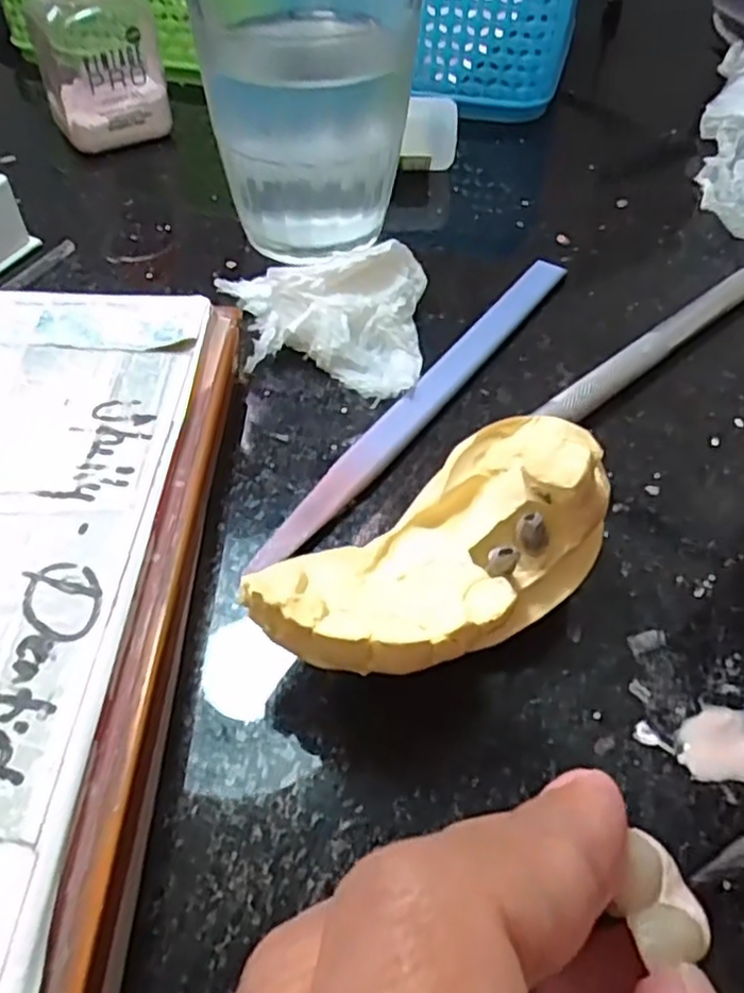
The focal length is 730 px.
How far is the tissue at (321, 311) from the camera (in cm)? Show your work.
Edges: (215, 286), (426, 286)
Real size ≈ 5.6 cm
Size in pixels = 426 - 215 = 211 px
Depth = focal length × real size / size in pixels = 730 × 5.6 / 211 = 19.4 cm
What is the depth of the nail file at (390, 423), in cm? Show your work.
Edges: (557, 265), (248, 574)
Real size ≈ 10.9 cm
Size in pixels = √((557 - 248)² + (574 - 265)²) = 437 px
Depth = focal length × real size / size in pixels = 730 × 10.9 / 437 = 18.2 cm
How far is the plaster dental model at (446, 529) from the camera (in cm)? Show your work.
Edges: (275, 644), (599, 441)
Real size ≈ 6.8 cm
Size in pixels = √((599 - 275)² + (644 - 441)²) = 382 px
Depth = focal length × real size / size in pixels = 730 × 6.8 / 382 = 13.0 cm
